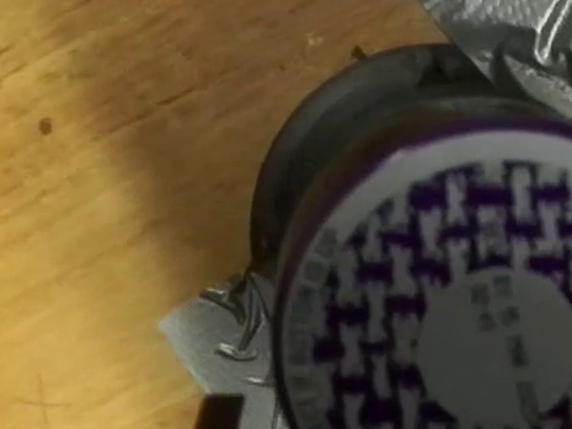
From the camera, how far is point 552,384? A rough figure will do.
Close to 12cm.
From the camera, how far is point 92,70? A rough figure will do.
Close to 26cm.
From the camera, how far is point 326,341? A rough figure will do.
Close to 12cm.
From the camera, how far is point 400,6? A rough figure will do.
Close to 25cm.
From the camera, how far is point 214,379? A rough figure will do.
Close to 27cm.
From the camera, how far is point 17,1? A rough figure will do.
Close to 26cm.
